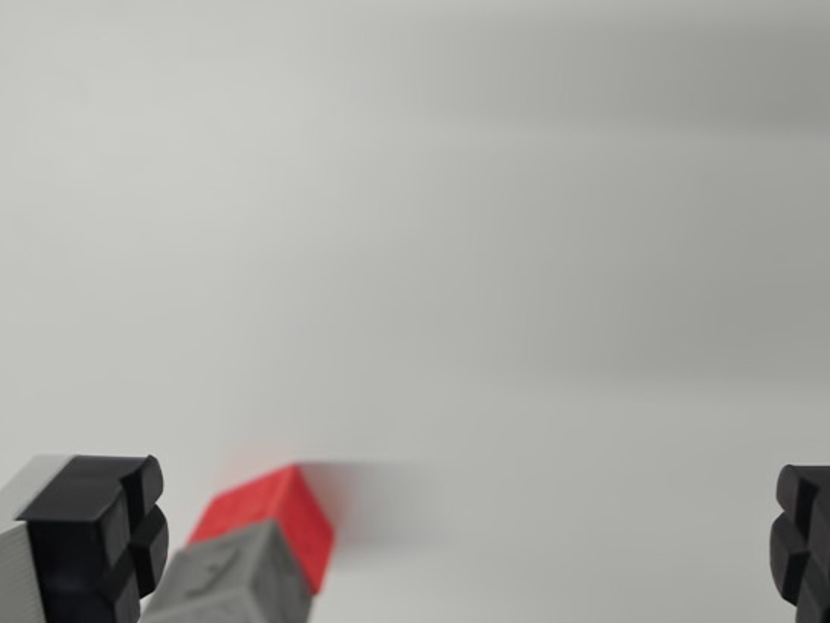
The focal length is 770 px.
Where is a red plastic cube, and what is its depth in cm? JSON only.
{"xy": [280, 515], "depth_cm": 39.6}
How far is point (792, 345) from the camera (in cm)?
42.9
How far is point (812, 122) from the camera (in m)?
0.396
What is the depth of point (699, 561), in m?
0.465
